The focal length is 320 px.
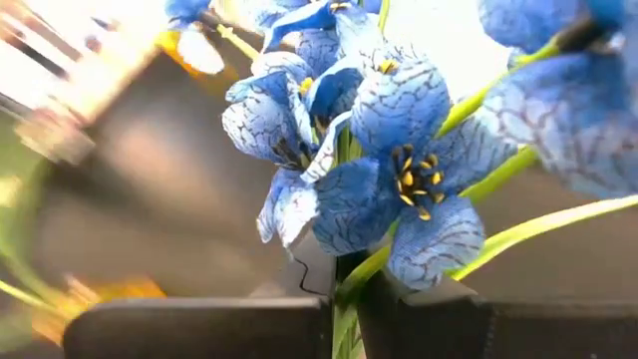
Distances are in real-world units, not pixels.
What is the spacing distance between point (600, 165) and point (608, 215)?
0.814ft

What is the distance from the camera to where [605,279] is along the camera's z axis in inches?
8.57

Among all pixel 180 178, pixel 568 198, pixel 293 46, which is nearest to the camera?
pixel 293 46

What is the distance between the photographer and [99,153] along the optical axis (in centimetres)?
50.0

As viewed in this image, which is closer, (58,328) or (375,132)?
(375,132)

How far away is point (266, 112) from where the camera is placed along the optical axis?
0.075 meters

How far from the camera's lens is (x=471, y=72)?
316 mm

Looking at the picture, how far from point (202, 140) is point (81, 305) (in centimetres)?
22.5

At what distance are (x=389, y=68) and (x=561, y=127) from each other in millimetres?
31

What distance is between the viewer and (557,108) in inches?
2.10

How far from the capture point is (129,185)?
439 mm

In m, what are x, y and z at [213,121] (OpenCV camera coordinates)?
(-0.138, -0.074, 0.432)

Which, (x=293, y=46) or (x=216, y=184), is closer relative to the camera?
(x=293, y=46)

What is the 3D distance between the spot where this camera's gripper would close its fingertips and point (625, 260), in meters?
0.231

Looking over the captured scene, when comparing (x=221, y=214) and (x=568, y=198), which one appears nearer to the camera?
(x=568, y=198)

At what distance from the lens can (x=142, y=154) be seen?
1.507ft

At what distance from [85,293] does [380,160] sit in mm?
323

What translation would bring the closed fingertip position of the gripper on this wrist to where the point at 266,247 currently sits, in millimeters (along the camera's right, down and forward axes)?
(-61, 52, 214)

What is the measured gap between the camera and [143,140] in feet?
1.548

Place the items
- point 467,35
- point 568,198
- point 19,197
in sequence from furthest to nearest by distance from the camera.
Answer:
point 19,197
point 467,35
point 568,198

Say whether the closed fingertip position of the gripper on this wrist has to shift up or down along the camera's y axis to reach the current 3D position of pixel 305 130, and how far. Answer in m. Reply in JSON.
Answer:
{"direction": "up", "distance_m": 0.029}

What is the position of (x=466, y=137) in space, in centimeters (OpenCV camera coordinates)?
(2.9, -0.8, 6.3)

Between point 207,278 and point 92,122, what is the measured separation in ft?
1.310

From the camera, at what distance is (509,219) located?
25.4 cm

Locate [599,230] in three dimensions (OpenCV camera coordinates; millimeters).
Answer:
(203, 39, 230)

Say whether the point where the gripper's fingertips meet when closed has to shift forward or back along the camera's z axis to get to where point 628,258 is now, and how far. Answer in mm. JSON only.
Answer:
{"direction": "forward", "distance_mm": 109}

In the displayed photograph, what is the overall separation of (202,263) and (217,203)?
0.221 feet
